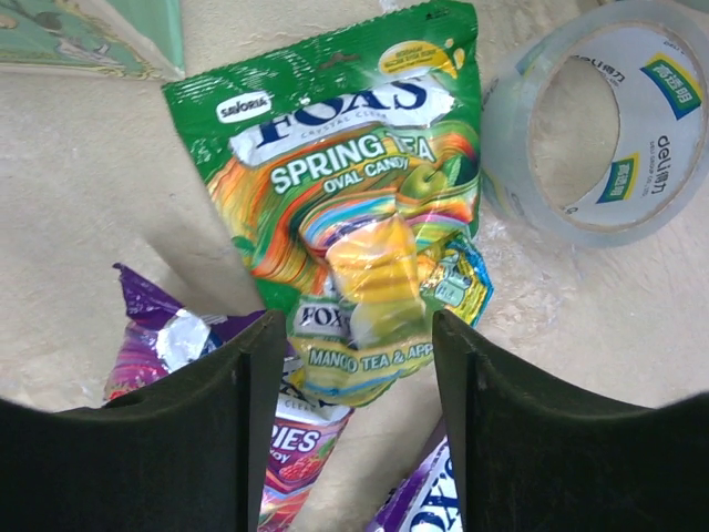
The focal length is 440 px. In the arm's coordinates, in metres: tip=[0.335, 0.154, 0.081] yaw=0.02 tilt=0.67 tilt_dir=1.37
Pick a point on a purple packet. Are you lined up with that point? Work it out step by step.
Purple packet: pixel (422, 504)
Where the gripper would land, going straight down: (356, 314)
Offset right in the image ≈ 0.041 m
Offset up in the image ≈ -0.128 m
Image right, in the arm's axes = (cos(yaw), sin(yaw)) = (cos(0.02), sin(0.02)) = (1.000, 0.020)
Image up, in the arm's axes = (-sin(yaw), cos(yaw)) = (-0.020, 1.000)
Move = offset right · image right + offset up · image up = 0.041 · (1.000, 0.020) + (-0.128) · (-0.020, 1.000) = (0.044, -0.127) m
Target = tip + move = (0.335, 0.154) + (0.044, -0.127) = (0.379, 0.027) m
Length of the move = √(0.044² + (-0.127)²) = 0.134 m
Lined up (within 0.02 m)? 0.134 ≥ 0.02, so no
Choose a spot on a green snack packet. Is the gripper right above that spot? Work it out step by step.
Green snack packet: pixel (334, 144)
Where the gripper would land, going straight down: (356, 314)
Offset right in the image ≈ -0.003 m
Offset up in the image ≈ 0.059 m
Image right, in the arm's axes = (cos(yaw), sin(yaw)) = (cos(0.02), sin(0.02)) = (1.000, 0.020)
Image up, in the arm's axes = (-sin(yaw), cos(yaw)) = (-0.020, 1.000)
Move = offset right · image right + offset up · image up = -0.003 · (1.000, 0.020) + 0.059 · (-0.020, 1.000) = (-0.004, 0.059) m
Target = tip + move = (0.335, 0.154) + (-0.004, 0.059) = (0.331, 0.213) m
Length of the move = √((-0.004)² + 0.059²) = 0.059 m
Lined up (within 0.02 m)? 0.059 ≥ 0.02, so no
